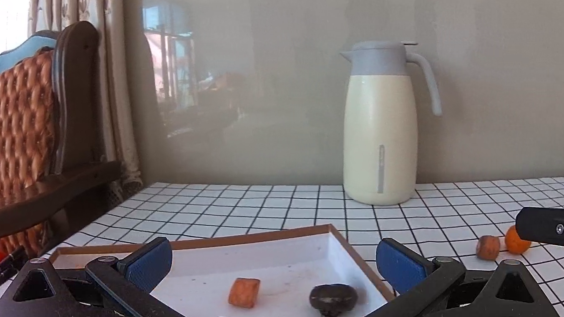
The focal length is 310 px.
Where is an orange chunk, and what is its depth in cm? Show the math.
Pixel: (243, 291)
Endpoints: (229, 289), (258, 295)
Span in the image = √((258 − 229)² + (295 − 289)²) = 30 px
True span ≈ 2.7 cm
Depth = focal length × true span ÷ span in the image = 310 × 2.7 ÷ 30 = 27.9 cm
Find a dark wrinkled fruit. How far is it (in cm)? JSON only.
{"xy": [332, 298], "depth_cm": 25.1}
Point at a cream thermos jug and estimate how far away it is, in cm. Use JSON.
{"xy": [380, 123], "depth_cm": 47.1}
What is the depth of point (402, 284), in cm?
10.6
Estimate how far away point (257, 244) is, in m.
0.335
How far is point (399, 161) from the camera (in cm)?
48.0
